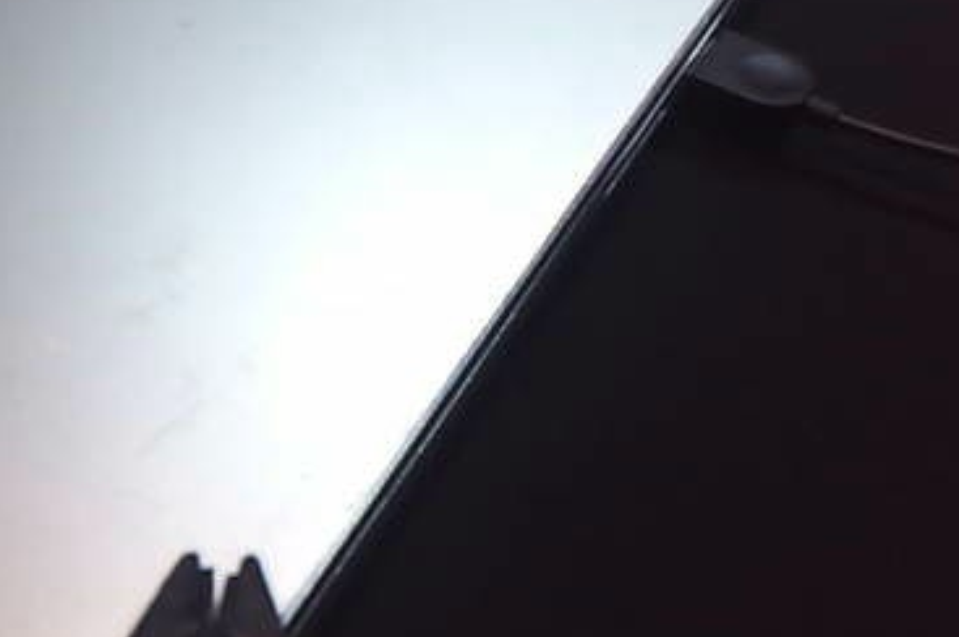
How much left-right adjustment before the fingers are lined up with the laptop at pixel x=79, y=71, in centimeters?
left by 4.1
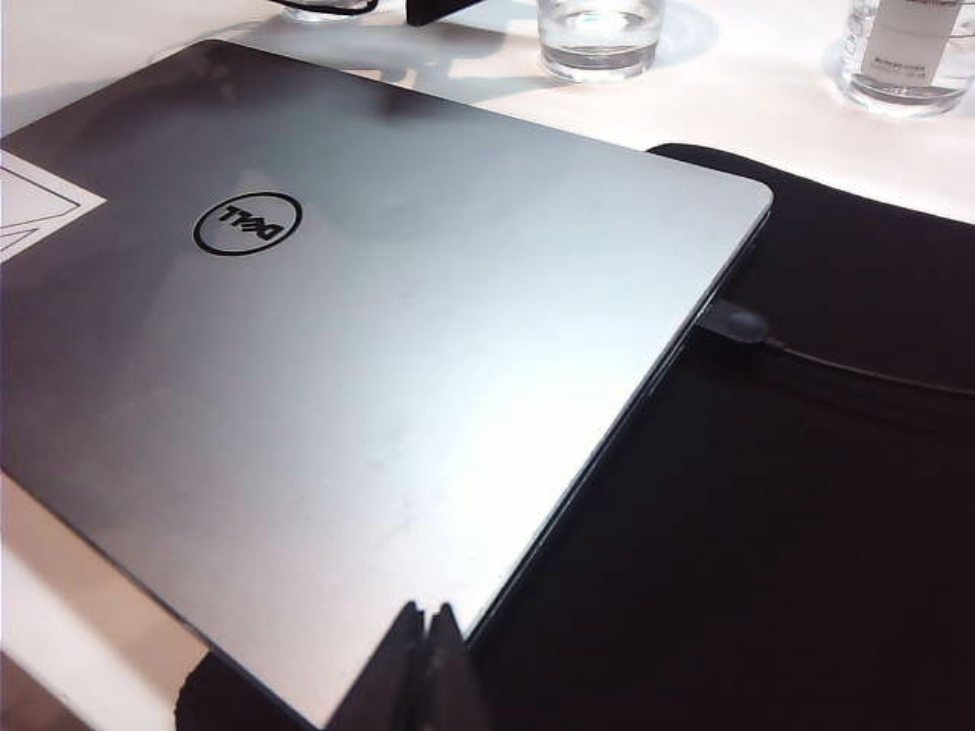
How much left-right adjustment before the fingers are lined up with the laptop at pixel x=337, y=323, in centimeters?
left by 4.4
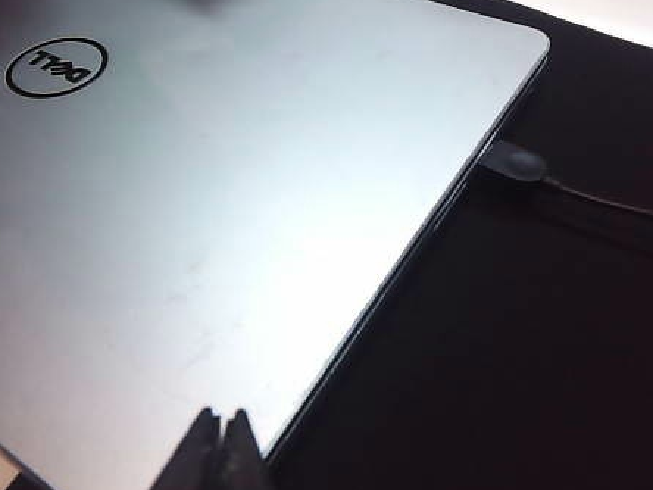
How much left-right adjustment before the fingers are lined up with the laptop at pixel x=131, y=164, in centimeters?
left by 4.7
